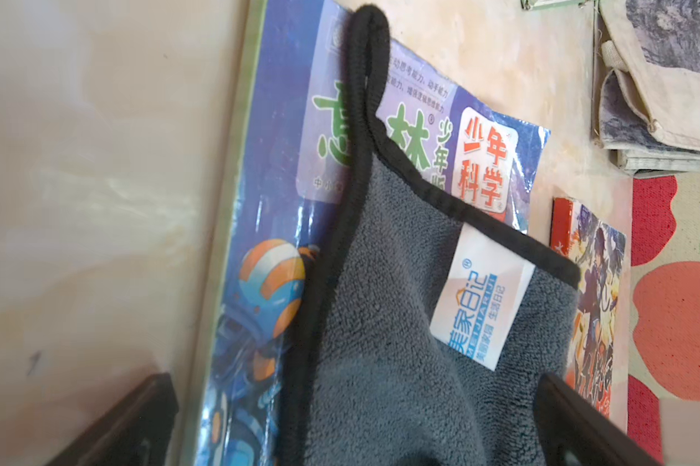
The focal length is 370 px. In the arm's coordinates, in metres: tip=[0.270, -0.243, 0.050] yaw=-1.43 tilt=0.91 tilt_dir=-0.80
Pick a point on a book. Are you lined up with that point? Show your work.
Book: at (473, 149)
Going straight down, the gripper lands at: (299, 360)
Gap right in the image ≈ 0.112 m
Gap up in the image ≈ 0.067 m
Image right, in the arm's axes = (cos(yaw), sin(yaw)) = (cos(-1.43), sin(-1.43)) = (0.140, -0.990)
Image up, in the arm's axes = (-sin(yaw), cos(yaw)) = (0.990, 0.140)
Move = gap right · image right + gap up · image up = 0.112 · (0.140, -0.990) + 0.067 · (0.990, 0.140) = (0.082, -0.102) m
Target = tip + move = (0.270, -0.243) + (0.082, -0.102) = (0.352, -0.345) m
Distance to move = √(0.082² + (-0.102)²) = 0.131 m
Lined up (within 0.02 m)? 0.131 ≥ 0.02, so no
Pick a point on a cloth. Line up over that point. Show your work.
Cloth: at (410, 433)
Going straight down, the gripper lands at: (299, 360)
Gap right in the image ≈ 0.041 m
Gap up in the image ≈ -0.033 m
Image right, in the arm's axes = (cos(yaw), sin(yaw)) = (cos(-1.43), sin(-1.43)) = (0.140, -0.990)
Image up, in the arm's axes = (-sin(yaw), cos(yaw)) = (0.990, 0.140)
Move = gap right · image right + gap up · image up = 0.041 · (0.140, -0.990) + (-0.033) · (0.990, 0.140) = (-0.027, -0.045) m
Target = tip + move = (0.270, -0.243) + (-0.027, -0.045) = (0.243, -0.288) m
Distance to move = √((-0.027)² + (-0.045)²) = 0.052 m
Lined up to begin with (within 0.02 m)? 0.052 ≥ 0.02, so no
